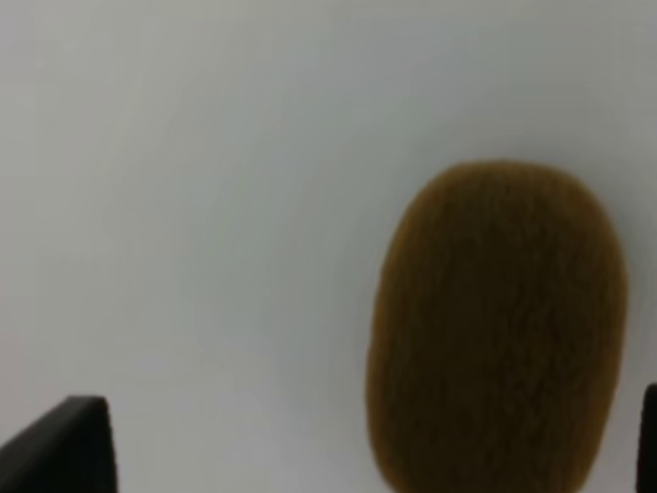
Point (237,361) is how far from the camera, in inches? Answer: about 8.1 inches
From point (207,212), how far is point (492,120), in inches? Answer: about 3.1 inches
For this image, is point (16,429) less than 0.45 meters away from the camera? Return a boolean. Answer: true
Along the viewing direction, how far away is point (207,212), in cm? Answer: about 19.7 centimeters
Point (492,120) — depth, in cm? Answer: about 18.7 centimeters
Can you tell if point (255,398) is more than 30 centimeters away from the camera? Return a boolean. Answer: false
